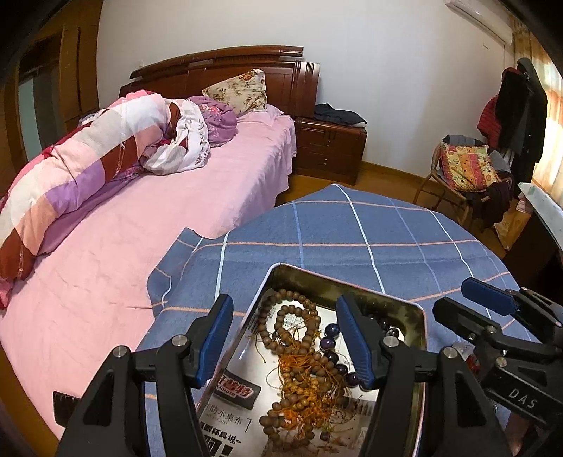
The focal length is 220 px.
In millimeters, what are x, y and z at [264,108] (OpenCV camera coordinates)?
(-132, -934, 1288)

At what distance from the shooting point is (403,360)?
5.9cm

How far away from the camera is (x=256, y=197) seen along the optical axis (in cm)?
73.6

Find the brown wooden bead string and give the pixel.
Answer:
(299, 355)

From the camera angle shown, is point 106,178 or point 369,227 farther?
point 106,178

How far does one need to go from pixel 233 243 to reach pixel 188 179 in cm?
53.5

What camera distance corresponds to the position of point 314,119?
143.6cm

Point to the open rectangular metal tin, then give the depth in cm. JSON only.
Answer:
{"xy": [421, 316], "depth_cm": 15.8}

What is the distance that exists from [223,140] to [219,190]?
45.9cm

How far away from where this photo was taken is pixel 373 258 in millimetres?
259

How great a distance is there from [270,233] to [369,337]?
0.210m

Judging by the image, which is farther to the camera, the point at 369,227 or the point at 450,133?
the point at 450,133

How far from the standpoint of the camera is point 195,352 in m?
0.069

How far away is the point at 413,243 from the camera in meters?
0.284

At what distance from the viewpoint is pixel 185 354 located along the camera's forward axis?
6.8 cm

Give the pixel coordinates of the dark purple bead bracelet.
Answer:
(330, 341)

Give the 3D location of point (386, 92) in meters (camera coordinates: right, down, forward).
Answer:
(0.887, -1.294, 1.373)

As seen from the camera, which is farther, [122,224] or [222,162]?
[222,162]

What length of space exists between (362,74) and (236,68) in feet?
3.364

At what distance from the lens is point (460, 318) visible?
0.094m
